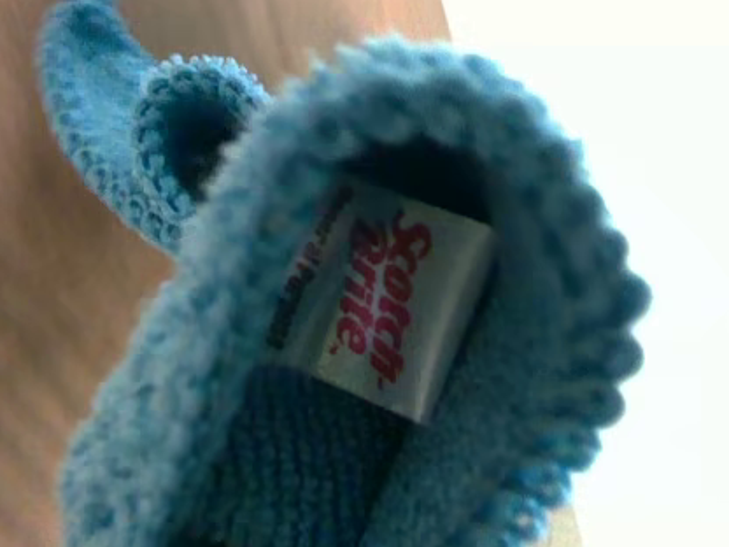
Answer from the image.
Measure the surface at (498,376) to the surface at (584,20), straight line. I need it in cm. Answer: ~34.2 cm
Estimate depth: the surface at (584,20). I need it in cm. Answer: ~34.6 cm
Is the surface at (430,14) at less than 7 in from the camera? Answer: no
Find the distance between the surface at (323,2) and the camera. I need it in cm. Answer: ~24.8 cm
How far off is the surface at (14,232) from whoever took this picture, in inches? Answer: ~6.4 in
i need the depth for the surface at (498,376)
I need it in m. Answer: ~0.071 m
